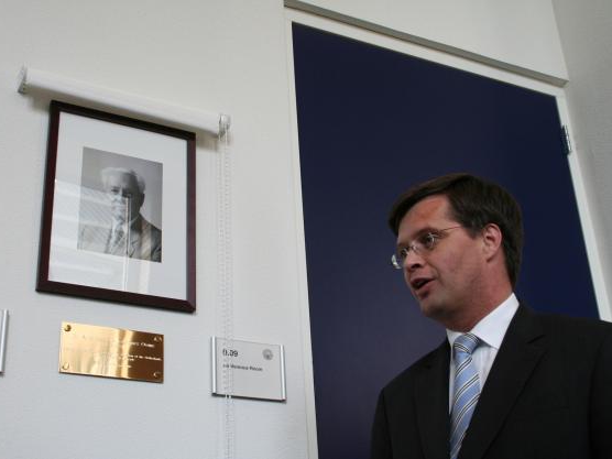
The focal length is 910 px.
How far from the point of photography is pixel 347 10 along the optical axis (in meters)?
2.78

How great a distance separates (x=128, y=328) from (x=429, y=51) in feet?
4.87

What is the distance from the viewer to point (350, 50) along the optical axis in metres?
2.77

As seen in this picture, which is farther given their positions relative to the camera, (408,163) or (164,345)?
(408,163)

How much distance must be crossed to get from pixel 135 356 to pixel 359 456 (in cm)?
60

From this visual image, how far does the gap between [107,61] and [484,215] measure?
995 millimetres

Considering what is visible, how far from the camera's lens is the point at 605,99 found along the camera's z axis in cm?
294

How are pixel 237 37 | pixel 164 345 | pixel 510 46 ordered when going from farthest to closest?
pixel 510 46 → pixel 237 37 → pixel 164 345

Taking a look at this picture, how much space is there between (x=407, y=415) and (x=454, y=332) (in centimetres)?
20

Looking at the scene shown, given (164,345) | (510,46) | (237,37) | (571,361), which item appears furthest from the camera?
(510,46)

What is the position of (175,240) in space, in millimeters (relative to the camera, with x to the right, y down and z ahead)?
(-304, 26, 2122)

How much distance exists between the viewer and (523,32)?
3157mm

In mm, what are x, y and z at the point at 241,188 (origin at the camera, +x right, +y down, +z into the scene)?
(-162, -102, 2283)

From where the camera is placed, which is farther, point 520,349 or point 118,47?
point 118,47

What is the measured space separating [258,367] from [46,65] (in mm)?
867

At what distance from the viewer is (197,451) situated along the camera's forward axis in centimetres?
192

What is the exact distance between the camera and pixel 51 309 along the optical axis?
1890 millimetres

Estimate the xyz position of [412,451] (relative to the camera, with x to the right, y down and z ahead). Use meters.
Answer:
(0.21, 0.44, 1.79)

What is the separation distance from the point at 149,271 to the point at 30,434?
46 cm

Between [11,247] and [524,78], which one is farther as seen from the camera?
[524,78]

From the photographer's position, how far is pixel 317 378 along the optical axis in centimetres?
218

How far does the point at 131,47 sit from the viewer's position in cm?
231

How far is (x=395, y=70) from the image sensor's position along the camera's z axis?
111 inches
